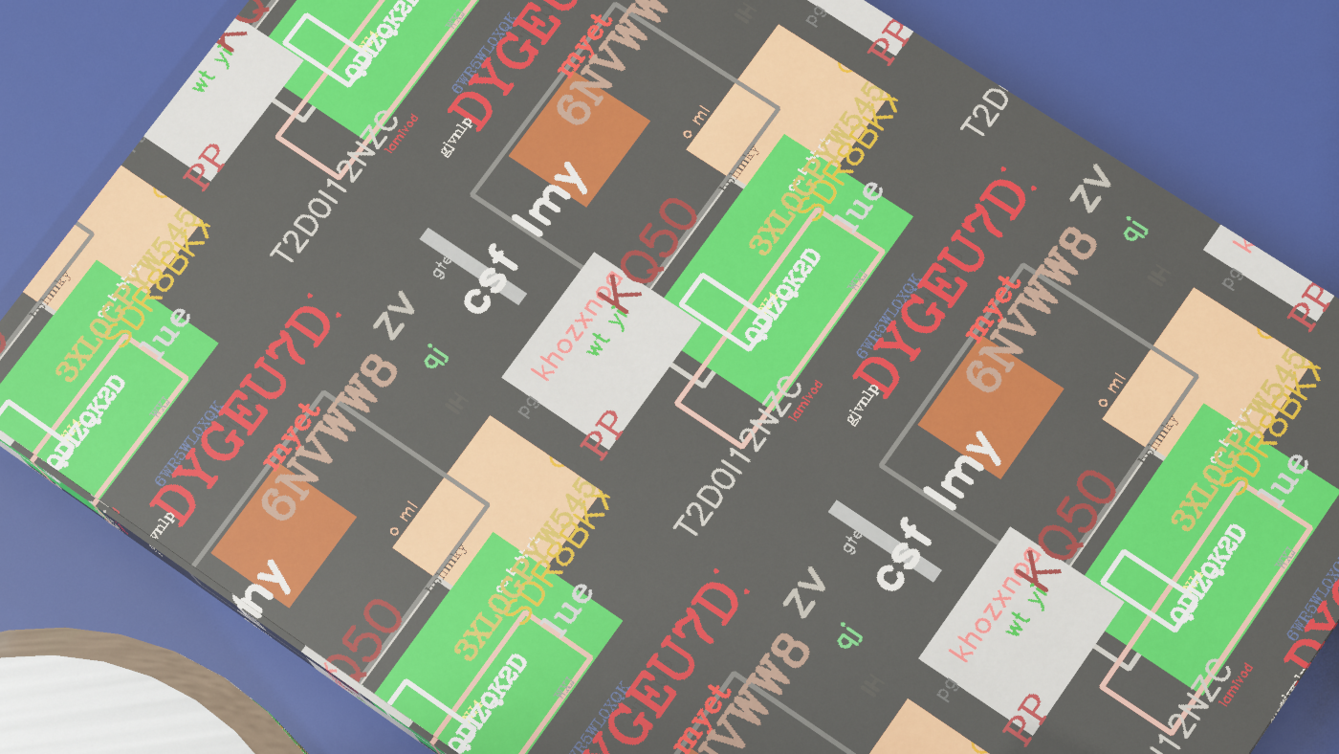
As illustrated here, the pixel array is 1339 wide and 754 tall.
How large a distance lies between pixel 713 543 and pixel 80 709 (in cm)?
12.3

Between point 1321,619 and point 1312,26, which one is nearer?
point 1321,619

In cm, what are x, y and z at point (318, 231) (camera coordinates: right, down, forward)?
(-5.1, -2.1, 50.2)

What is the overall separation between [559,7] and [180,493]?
0.295 feet

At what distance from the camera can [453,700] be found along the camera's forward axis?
481mm

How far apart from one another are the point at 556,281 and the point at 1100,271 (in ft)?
0.25

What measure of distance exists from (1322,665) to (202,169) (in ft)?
0.57

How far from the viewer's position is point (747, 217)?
1.633 ft

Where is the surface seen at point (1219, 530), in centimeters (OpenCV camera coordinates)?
(7.6, 2.1, 48.0)

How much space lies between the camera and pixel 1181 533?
1.577 feet

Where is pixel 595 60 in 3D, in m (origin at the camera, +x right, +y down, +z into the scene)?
(-0.011, -0.046, 0.506)

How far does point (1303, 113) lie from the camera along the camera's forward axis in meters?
0.51

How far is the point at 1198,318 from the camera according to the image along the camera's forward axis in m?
0.49

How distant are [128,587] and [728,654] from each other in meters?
0.09

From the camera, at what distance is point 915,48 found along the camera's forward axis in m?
0.50

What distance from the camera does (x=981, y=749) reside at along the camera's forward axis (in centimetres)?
47.4

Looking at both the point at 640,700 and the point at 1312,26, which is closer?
the point at 640,700

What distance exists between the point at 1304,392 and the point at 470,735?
4.94 inches

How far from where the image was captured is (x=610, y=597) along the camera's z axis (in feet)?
1.59

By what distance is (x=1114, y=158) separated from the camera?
49.6 cm
